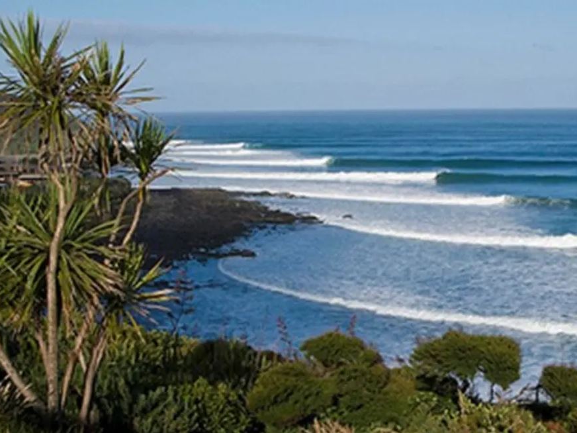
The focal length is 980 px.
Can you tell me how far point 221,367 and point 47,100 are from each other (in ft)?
16.4

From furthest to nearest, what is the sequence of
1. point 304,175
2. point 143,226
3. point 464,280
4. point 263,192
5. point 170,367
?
point 304,175, point 263,192, point 143,226, point 464,280, point 170,367

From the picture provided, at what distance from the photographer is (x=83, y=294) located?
7.07 m

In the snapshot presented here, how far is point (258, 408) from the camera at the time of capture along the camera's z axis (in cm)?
922

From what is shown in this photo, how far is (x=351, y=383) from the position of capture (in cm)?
928

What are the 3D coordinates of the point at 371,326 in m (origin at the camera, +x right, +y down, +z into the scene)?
(1.55, 2.04, 18.17)

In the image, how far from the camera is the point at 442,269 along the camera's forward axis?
78.9 ft

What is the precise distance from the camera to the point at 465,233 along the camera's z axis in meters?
30.2

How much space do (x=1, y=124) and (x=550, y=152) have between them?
59.5m

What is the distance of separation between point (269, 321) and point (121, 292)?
451 inches

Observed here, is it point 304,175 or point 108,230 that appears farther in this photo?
point 304,175

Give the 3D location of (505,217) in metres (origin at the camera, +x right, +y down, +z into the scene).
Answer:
(7.70, 0.04, 34.53)

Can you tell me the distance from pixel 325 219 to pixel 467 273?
10.8 m

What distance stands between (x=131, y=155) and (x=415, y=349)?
4618 millimetres

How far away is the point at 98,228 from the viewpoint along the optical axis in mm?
7150

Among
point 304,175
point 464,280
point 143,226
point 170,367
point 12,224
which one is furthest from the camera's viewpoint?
point 304,175

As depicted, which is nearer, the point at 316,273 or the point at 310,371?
the point at 310,371

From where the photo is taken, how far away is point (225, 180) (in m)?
50.4

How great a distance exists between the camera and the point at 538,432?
23.3 feet

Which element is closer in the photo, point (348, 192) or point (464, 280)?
point (464, 280)

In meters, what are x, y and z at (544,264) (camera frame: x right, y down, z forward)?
(6.51, 1.22, 24.72)

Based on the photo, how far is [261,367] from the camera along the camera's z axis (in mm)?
11122

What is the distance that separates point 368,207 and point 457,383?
89.5 ft
